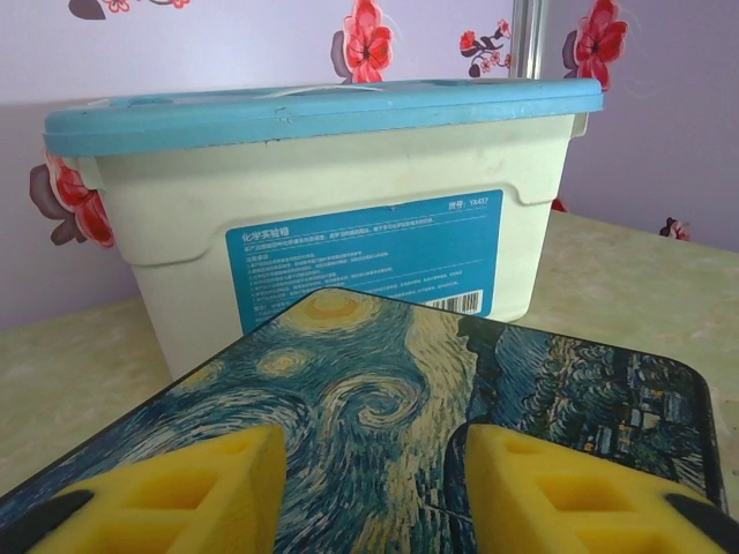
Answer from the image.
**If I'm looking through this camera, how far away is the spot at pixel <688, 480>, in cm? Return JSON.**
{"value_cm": 12.2}

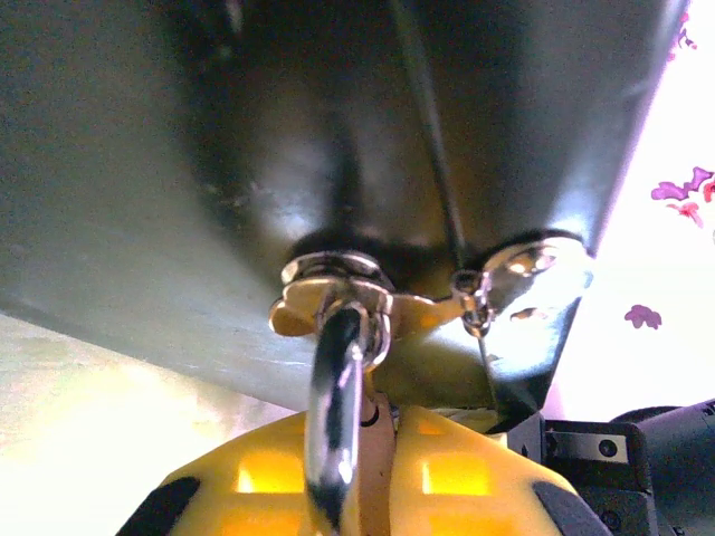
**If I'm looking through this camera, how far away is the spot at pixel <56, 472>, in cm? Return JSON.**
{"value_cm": 9.7}

